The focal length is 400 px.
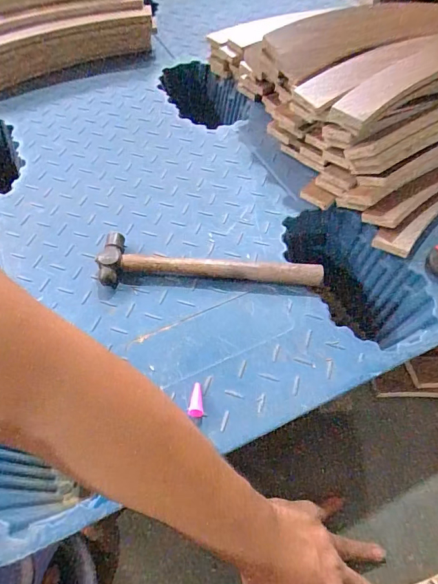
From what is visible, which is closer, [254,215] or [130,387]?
[130,387]

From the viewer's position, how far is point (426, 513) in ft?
1.580

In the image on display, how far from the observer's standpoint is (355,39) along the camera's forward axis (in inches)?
24.59

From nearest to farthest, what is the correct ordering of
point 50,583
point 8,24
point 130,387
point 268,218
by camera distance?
point 130,387 → point 50,583 → point 268,218 → point 8,24

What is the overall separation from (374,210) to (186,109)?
1.734ft

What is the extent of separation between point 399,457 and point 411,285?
22.3 cm

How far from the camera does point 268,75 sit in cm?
64.2

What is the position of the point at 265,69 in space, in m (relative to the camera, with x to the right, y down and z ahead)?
(0.074, -0.352, 0.637)

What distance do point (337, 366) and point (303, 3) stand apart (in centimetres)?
109.8

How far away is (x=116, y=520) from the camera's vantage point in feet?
1.562

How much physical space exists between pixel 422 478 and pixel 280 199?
0.415m

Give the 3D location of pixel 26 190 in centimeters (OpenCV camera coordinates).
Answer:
(-29.5, -15.6, 61.7)

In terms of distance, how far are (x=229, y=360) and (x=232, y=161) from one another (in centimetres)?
35.3

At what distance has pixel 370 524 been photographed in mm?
477

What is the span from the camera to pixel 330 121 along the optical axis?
1.775 ft

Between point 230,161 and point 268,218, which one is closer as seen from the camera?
point 268,218

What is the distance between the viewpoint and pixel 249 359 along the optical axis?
1.488ft

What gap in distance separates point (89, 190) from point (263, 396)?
0.406 metres

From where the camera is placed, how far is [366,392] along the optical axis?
0.556 meters

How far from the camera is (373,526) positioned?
0.476 m

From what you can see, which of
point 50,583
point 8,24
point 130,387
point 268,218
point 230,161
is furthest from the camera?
point 8,24

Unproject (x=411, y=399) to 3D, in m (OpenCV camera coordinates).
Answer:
(0.262, 0.147, 0.549)
